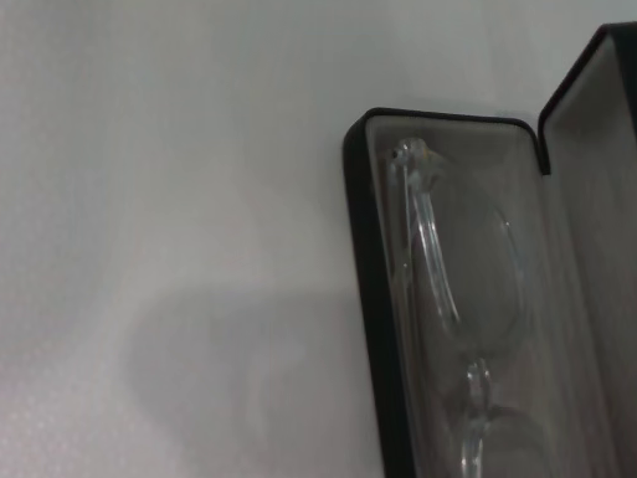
The camera is separated from the surface at <361, 268> by 22.0 cm.
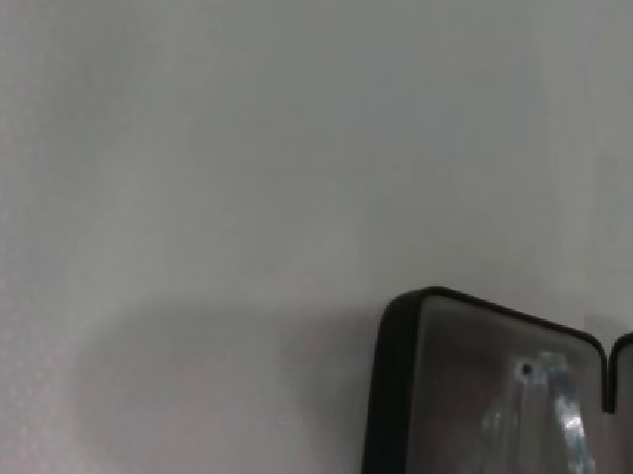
The camera is separated from the case seen at <380, 455> by 20.7 cm.
